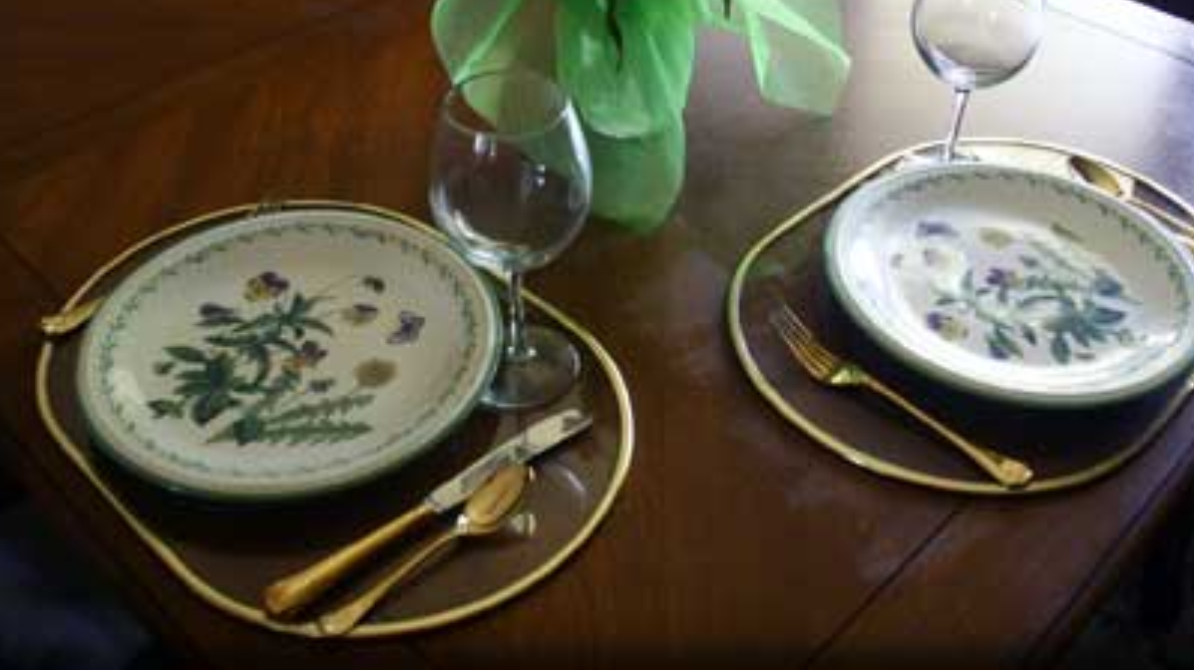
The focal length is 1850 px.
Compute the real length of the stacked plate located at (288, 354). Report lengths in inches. About 10.6 in, I think.
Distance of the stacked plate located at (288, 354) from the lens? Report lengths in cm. It's 118.6 cm away.
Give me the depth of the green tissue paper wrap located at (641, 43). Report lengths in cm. 130.9 cm, roughly.
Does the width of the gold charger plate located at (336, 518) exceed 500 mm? No
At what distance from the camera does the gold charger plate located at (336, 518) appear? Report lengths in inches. The depth is 43.2 in.
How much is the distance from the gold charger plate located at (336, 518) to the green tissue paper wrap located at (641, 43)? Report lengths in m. The distance is about 0.408 m.
